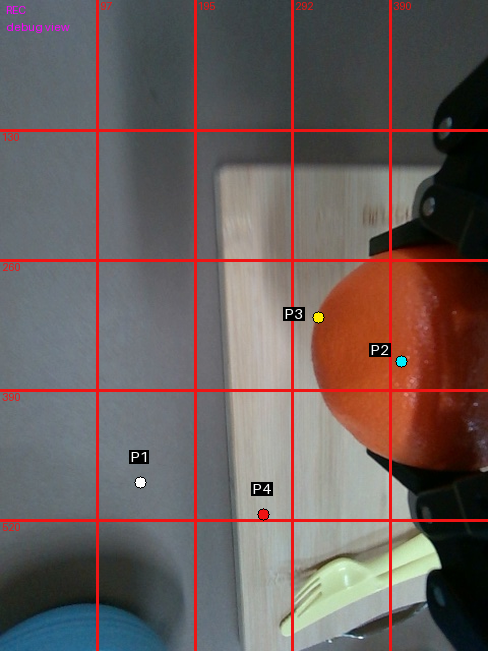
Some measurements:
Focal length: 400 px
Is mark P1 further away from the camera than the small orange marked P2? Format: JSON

{"answer": true}

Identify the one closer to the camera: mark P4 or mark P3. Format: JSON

{"answer": "mark P3"}

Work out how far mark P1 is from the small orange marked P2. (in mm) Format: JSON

{"answer_mm": 188}

